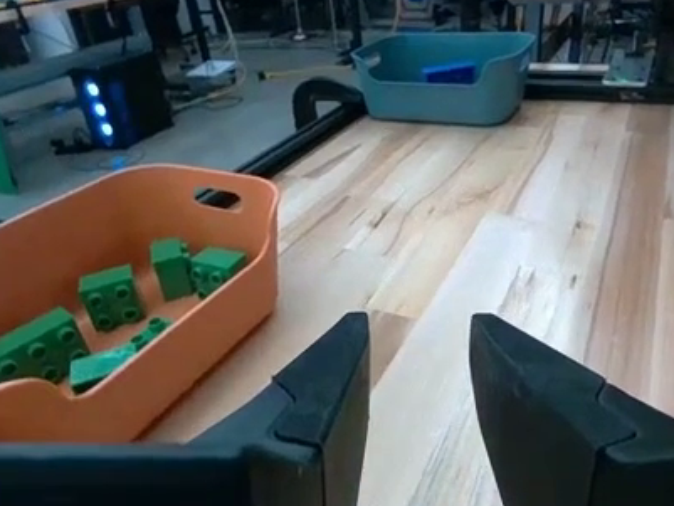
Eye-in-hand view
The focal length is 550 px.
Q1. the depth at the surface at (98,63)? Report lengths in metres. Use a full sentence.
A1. From the lens, the surface at (98,63) is about 3.509 metres away.

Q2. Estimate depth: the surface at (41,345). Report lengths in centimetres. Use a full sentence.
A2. The camera sees the surface at (41,345) at a depth of 31.2 centimetres.

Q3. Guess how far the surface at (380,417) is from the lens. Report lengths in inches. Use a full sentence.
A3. The distance from the camera to the surface at (380,417) is 10.7 inches.

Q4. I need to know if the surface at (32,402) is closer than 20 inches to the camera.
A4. Yep

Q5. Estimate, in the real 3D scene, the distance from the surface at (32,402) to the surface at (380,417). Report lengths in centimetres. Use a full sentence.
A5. Measured in 3D, the distance from the surface at (32,402) to the surface at (380,417) is 15.4 centimetres.

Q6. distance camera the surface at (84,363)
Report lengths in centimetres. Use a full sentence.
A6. The camera sees the surface at (84,363) at a depth of 28.6 centimetres.

